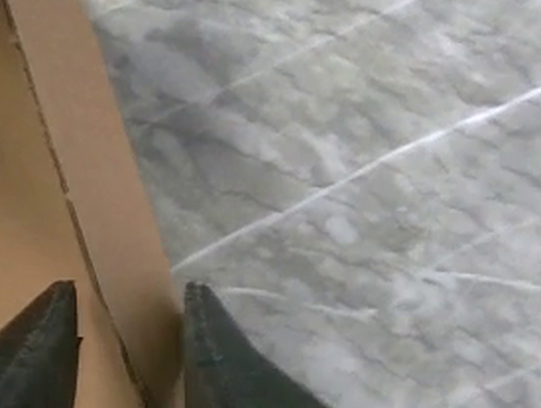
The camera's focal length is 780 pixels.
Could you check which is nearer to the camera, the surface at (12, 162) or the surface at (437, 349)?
surface at (12, 162)
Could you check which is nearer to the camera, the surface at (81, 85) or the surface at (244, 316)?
surface at (81, 85)
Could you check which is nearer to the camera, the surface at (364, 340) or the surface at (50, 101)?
surface at (50, 101)
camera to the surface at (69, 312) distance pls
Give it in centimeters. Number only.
12.6
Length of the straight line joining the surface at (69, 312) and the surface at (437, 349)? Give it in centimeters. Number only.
14.2
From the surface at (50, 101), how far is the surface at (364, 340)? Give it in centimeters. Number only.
13.9
